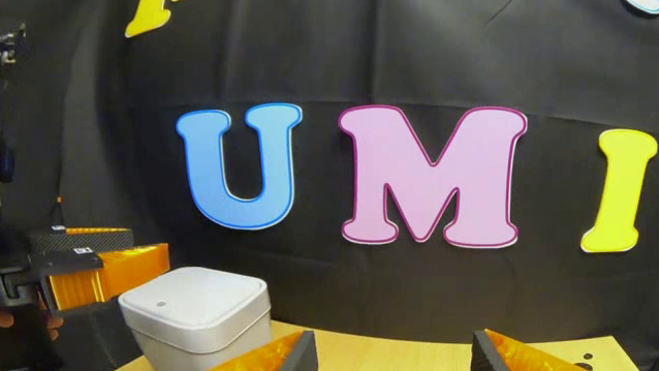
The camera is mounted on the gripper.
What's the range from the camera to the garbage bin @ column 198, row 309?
About 16.1 inches
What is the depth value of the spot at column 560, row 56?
About 18.8 inches
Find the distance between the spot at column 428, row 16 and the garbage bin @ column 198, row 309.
About 27.1 inches
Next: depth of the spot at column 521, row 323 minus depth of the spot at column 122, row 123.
About -7.1 inches
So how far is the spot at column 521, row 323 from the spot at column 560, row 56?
About 26.8 inches
